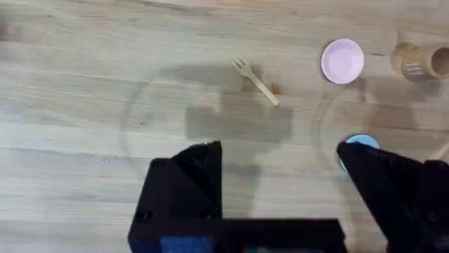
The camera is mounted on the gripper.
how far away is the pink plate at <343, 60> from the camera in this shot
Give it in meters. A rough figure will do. approx. 0.47 m
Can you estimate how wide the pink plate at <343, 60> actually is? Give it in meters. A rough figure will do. approx. 0.08 m
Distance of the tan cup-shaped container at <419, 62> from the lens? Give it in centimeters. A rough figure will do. approx. 44 cm
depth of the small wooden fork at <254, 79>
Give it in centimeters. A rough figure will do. approx. 46 cm
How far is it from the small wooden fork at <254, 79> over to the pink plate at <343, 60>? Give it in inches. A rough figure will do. approx. 7 in
